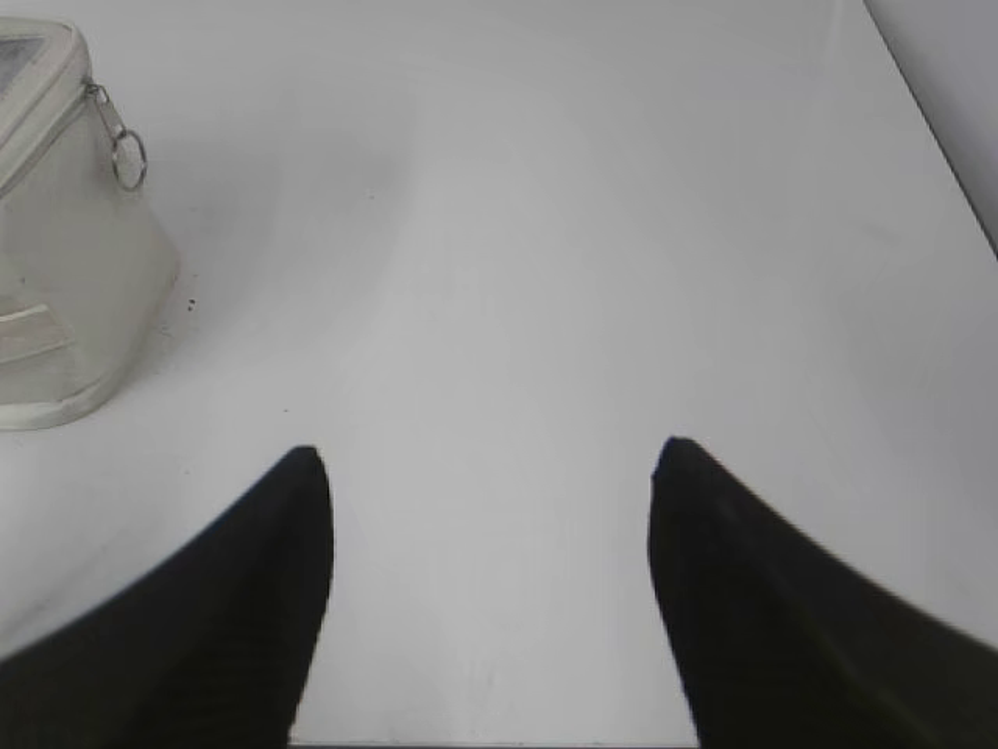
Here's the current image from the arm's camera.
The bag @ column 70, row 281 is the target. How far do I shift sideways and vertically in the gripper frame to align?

Left by 173 mm and down by 35 mm

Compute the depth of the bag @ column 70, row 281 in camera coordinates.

322 mm

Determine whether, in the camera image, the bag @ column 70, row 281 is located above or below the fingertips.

Above

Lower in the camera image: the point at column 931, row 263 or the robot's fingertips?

The robot's fingertips

